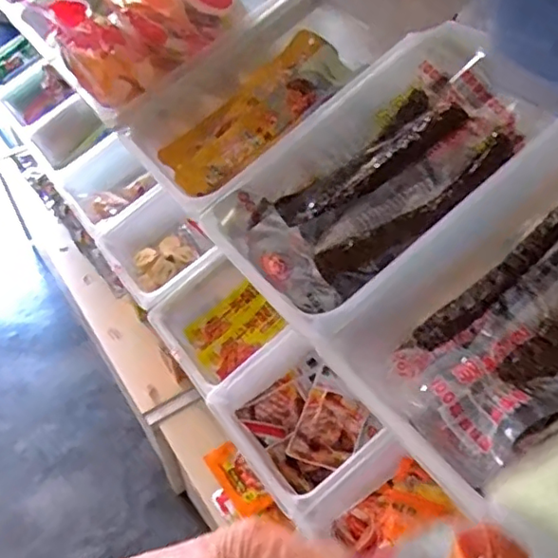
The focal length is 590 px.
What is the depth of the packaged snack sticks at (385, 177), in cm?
53.7
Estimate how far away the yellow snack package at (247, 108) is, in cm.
69.3
